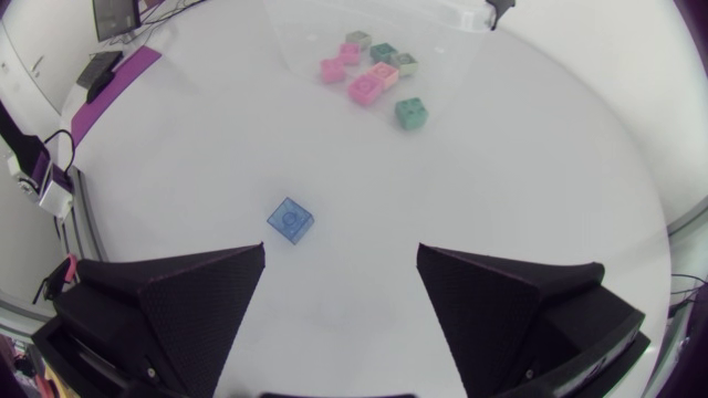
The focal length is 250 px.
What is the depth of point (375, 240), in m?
0.237
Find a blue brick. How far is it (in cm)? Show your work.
Position in the image: (290, 220)
Edge pixels: (277, 208), (305, 231)
Span in the image = √((305 − 277)² + (231 − 208)²) = 36 px
Actual span ≈ 3.5 cm
Depth = focal length × actual span / span in the image = 250 × 3.5 / 36 = 24.3 cm
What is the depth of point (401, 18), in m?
0.153
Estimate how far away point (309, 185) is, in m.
0.267
